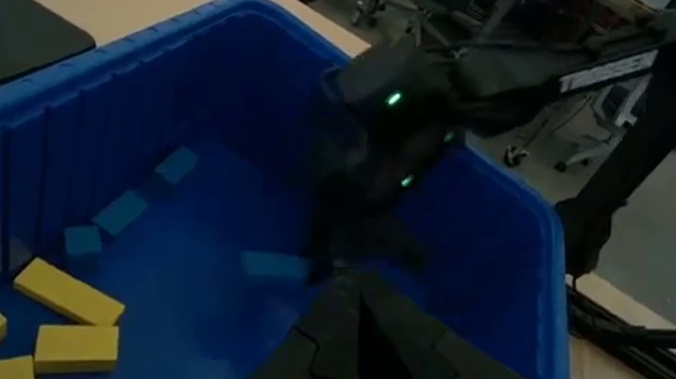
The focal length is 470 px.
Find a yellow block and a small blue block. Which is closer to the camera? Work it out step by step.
Yellow block: at (67, 295), depth ≈ 39.5 cm
Small blue block: at (175, 167), depth ≈ 54.1 cm
Comparison: 39.5 < 54.1
Closer to the camera: yellow block
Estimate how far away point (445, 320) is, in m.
0.506
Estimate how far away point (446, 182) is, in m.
0.510
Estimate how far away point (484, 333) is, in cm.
41.8
